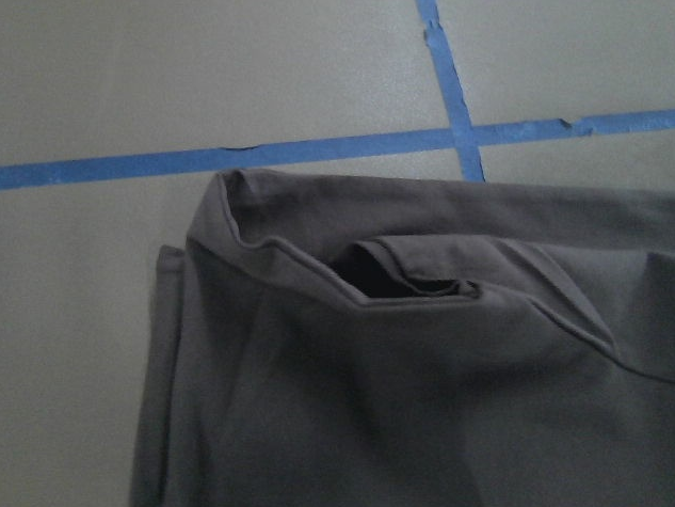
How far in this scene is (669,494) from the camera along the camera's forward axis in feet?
0.593

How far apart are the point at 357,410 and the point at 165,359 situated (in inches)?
2.78

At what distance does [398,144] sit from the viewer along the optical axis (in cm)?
21.3

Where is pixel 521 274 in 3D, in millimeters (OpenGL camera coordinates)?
(71, -8, -191)

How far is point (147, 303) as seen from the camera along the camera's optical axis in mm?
182

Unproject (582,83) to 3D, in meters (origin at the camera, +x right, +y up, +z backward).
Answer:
(0.115, 0.080, -0.233)

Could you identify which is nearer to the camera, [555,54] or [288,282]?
[288,282]

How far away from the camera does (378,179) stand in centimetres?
20.2

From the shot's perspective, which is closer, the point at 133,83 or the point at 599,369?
the point at 599,369

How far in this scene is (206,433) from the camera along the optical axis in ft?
0.553

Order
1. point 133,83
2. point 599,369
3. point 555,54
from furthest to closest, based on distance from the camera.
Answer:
point 555,54, point 133,83, point 599,369

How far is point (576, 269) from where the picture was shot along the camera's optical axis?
7.78 inches

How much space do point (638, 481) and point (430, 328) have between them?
0.318 ft

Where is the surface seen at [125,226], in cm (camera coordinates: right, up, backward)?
(-8.1, 1.0, -19.0)

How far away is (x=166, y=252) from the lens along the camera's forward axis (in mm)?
188

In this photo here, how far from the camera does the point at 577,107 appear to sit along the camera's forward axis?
0.750 ft

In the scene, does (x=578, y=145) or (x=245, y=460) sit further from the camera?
(x=578, y=145)

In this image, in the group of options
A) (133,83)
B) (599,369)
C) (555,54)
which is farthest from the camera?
(555,54)

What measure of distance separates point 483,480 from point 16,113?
0.754 feet

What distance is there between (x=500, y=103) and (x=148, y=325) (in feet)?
0.579

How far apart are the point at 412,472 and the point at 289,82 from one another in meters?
0.165

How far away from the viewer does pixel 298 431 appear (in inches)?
6.79

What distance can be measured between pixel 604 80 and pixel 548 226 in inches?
3.37
